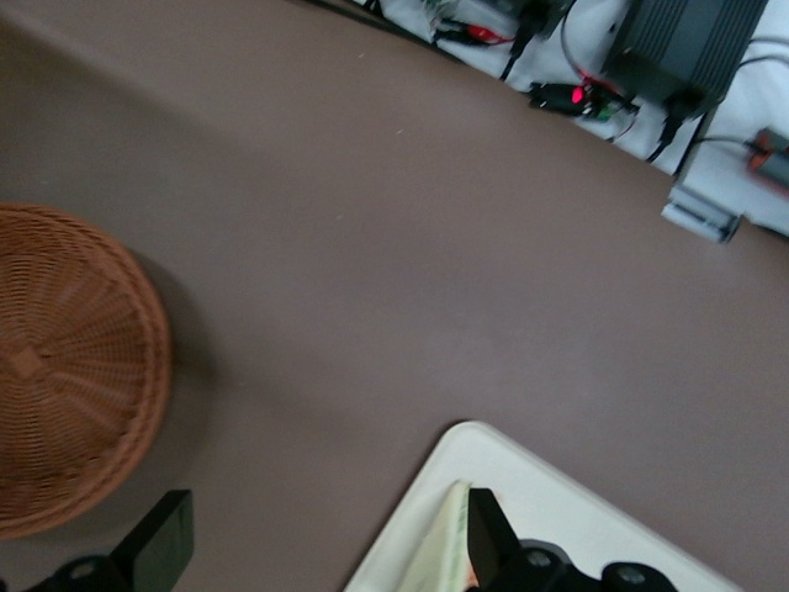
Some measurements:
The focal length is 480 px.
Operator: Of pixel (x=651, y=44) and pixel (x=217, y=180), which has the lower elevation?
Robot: pixel (x=217, y=180)
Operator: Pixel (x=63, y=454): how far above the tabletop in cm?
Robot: 1.5
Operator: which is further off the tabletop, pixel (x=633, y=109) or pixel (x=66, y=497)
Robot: pixel (x=66, y=497)
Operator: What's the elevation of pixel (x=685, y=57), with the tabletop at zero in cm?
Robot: 7.1
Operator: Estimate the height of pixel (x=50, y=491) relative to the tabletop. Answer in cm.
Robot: 3.1
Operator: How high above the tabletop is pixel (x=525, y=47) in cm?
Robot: 2.2
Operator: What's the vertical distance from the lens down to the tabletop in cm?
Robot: 49.0
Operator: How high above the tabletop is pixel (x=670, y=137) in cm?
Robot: 2.0
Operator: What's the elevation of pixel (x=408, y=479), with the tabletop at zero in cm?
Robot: 0.0
